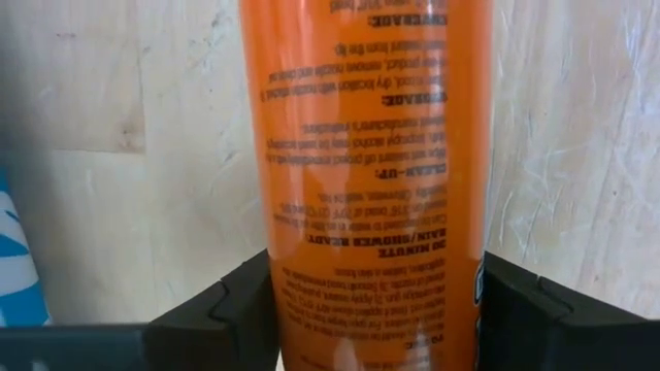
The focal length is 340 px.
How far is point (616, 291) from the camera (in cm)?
9.8
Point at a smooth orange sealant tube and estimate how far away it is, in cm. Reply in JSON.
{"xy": [369, 67], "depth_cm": 5.5}
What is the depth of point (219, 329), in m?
0.055
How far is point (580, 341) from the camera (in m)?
0.052
